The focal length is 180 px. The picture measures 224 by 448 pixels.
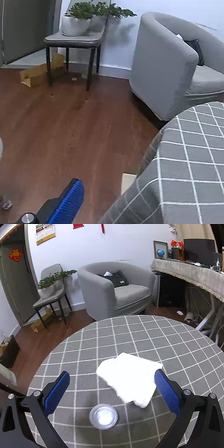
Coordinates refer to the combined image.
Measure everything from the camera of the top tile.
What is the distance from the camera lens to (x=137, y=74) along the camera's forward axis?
118.2 centimetres

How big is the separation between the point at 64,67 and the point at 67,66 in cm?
3.3

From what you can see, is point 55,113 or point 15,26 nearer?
point 55,113

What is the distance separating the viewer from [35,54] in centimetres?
226.3

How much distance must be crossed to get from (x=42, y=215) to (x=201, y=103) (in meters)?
1.122

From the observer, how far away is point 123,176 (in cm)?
80.3

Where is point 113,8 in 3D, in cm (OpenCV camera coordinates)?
(-3.3, -78.9, 122.4)

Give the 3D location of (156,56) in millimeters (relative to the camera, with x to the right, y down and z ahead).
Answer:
(239, -318, 970)

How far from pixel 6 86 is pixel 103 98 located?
94.9 cm

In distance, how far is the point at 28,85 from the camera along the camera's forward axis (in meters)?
1.478

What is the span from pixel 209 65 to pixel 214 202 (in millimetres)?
1327

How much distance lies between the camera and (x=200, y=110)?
1.080 ft

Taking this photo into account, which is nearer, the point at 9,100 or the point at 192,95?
the point at 192,95

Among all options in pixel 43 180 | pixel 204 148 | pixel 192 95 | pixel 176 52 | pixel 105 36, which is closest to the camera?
pixel 204 148

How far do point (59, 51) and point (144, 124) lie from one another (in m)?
1.143

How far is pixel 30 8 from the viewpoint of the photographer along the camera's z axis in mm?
1944

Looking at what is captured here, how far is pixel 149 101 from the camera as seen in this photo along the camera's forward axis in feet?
3.588

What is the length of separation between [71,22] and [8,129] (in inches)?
32.06

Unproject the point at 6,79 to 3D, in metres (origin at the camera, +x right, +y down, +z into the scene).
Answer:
(-1.103, -0.348, 1.613)

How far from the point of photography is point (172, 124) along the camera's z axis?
28.0 centimetres

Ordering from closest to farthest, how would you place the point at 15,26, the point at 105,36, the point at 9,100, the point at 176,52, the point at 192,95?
the point at 176,52 < the point at 192,95 < the point at 9,100 < the point at 105,36 < the point at 15,26

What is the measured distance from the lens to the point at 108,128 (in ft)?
3.580

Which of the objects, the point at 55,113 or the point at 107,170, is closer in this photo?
the point at 107,170
